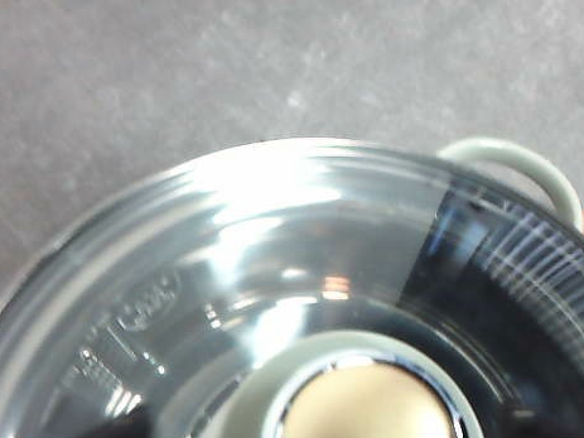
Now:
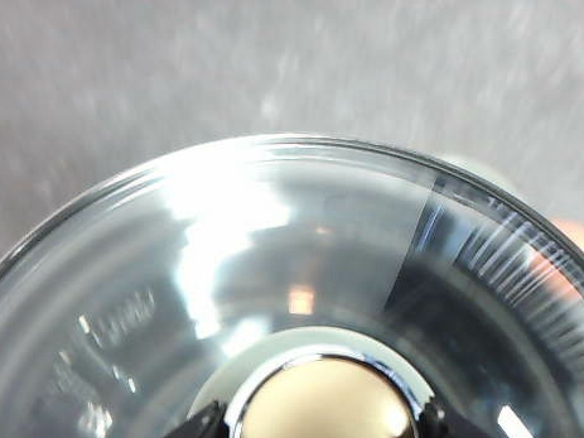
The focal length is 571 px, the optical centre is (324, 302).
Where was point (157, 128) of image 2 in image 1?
[182, 122]
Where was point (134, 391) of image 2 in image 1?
[163, 373]
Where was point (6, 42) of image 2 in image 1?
[33, 41]
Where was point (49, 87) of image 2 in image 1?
[76, 84]
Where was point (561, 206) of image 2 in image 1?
out of view
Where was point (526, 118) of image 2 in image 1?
[561, 107]
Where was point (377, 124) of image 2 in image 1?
[407, 116]
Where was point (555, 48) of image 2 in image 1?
out of view
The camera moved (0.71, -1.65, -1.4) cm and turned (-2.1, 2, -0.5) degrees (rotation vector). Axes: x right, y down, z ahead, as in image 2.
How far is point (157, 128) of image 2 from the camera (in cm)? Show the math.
In image 1: (182, 122)
Lens distortion: small
Corrected for the turn = (182, 122) rotated by (2.1, -2, 0.5) degrees = (160, 96)
Disparity in y = 96 − 128 = -32 px
Pixels from centre = 96 − 302 = -206 px
Depth = (focal length × move down − pixels from centre × move ahead) / disparity = (571 × (-1.65) − (-206) × (-1.4)) / (-32) = (-942.15 − 288.4) / (-32) = -1230.55 / (-32) = 38.5 cm
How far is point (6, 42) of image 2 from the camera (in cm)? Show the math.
In image 1: (33, 41)
Lens distortion: small
Corrected for the turn = (33, 41) rotated by (2.1, -2, 0.5) degrees = (4, 7)
Disparity in y = 7 − 42 = -35 px
Pixels from centre = 7 − 302 = -295 px
Depth = (focal length × move down − pixels from centre × move ahead) / disparity = (571 × (-1.65) − (-295) × (-1.4)) / (-35) = (-942.15 − 413) / (-35) = -1355.15 / (-35) = 38.7 cm
